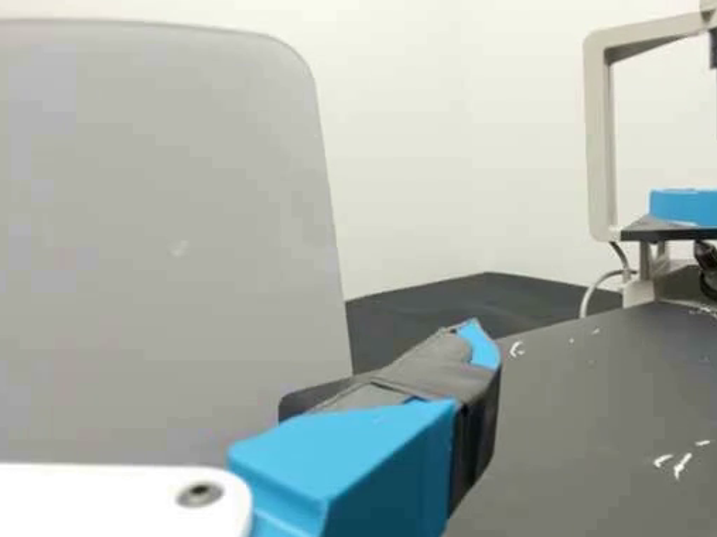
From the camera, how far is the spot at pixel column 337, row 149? 1187 millimetres
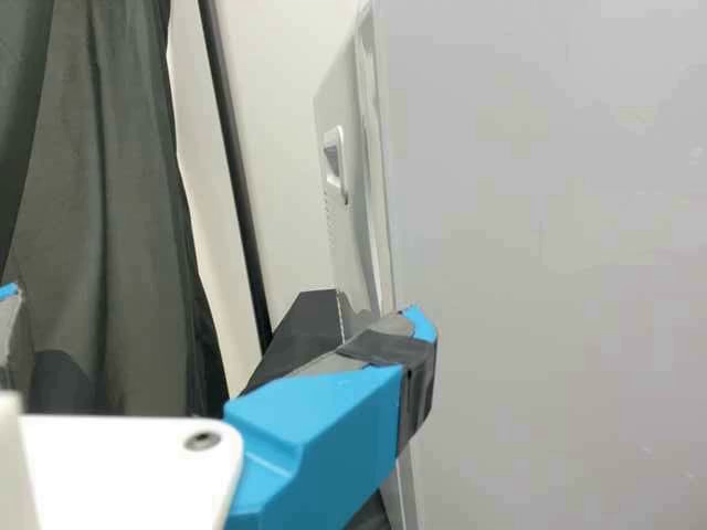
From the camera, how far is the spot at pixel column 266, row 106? 791 millimetres
